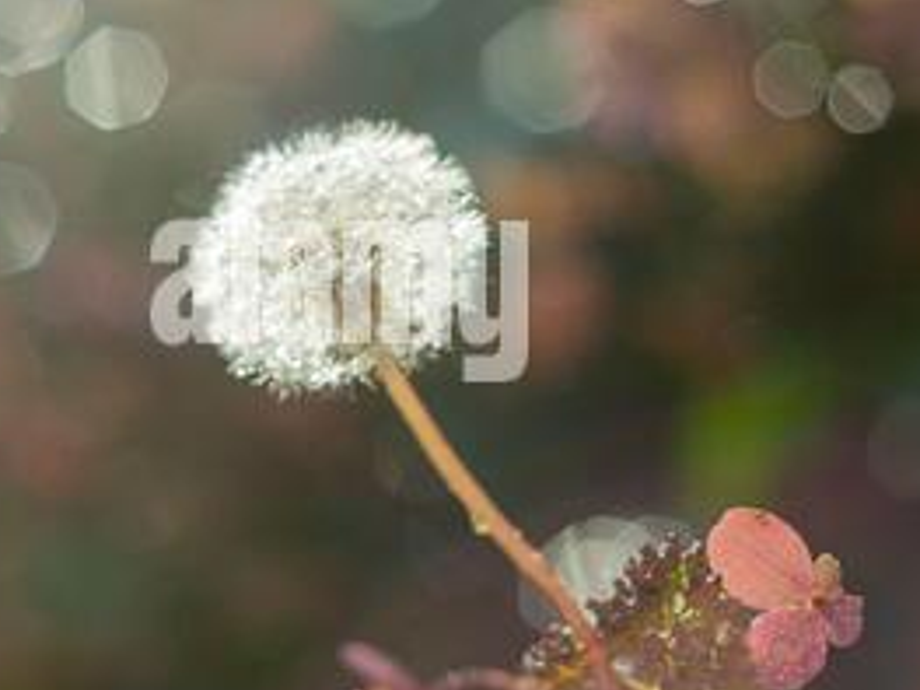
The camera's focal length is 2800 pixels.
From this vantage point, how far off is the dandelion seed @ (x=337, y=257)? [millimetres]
405 millimetres from the camera.
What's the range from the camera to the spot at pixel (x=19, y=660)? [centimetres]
It's roughly 58.5 centimetres from the lens.
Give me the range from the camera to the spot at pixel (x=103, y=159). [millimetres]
592 millimetres or so.
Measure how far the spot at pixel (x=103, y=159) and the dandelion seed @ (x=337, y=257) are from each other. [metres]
Estimated: 0.196 metres.
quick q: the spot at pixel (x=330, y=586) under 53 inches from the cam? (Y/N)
Y
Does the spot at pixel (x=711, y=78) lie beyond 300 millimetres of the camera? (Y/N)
Y
